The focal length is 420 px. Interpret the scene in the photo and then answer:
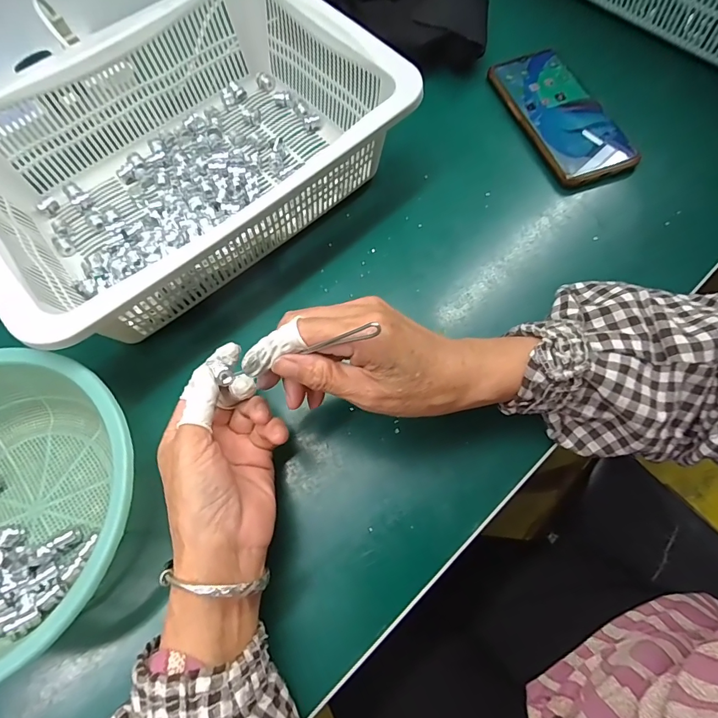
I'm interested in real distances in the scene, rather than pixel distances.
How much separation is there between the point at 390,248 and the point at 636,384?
21.1 centimetres

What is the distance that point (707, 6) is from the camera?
1.312ft

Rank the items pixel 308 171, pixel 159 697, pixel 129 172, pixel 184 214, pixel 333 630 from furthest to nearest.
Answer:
pixel 129 172
pixel 184 214
pixel 308 171
pixel 333 630
pixel 159 697

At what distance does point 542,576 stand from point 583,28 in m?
0.648

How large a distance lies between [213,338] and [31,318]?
124mm

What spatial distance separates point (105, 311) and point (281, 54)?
319 millimetres

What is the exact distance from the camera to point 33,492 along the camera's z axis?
0.301 metres

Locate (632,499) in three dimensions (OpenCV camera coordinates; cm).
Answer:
(37.5, 19.3, 57.9)

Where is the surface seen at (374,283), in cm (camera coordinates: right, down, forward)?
(1.3, -6.4, 35.6)

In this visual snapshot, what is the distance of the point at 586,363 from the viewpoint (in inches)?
9.86

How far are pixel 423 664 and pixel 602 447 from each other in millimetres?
283

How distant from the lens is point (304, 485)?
0.963 feet

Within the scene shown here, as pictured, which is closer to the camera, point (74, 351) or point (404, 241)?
point (74, 351)

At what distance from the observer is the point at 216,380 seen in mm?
264

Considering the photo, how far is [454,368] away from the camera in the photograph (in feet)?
0.777

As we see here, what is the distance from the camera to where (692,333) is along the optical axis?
10.07 inches

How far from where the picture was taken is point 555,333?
0.831 feet

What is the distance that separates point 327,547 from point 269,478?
6.1 cm

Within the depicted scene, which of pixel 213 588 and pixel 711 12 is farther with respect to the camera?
pixel 711 12

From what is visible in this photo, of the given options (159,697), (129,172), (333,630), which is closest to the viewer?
(159,697)

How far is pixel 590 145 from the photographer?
38.1 cm

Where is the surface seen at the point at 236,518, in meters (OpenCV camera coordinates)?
(-0.067, 0.087, 0.230)

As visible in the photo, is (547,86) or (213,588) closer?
(213,588)
